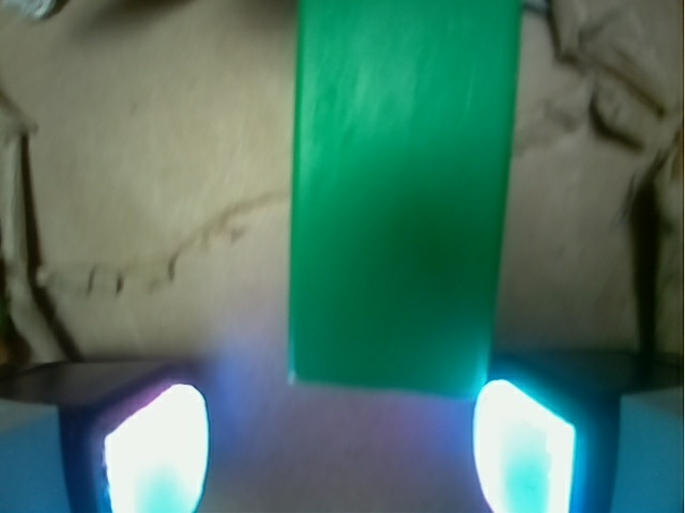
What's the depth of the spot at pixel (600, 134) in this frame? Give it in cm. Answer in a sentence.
The distance between the lens and the spot at pixel (600, 134) is 7.0 centimetres.
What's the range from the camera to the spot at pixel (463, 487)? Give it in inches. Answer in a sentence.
Along the camera's viewing axis, the spot at pixel (463, 487) is 3.1 inches out.
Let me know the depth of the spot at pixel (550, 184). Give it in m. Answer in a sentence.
The spot at pixel (550, 184) lies at roughly 0.071 metres from the camera.
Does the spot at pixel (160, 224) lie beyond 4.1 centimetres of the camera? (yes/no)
yes
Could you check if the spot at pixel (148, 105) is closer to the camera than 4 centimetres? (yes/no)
no
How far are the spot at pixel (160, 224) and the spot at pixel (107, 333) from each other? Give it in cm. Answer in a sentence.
The direct distance between the spot at pixel (160, 224) and the spot at pixel (107, 333) works out to 3.0 centimetres.
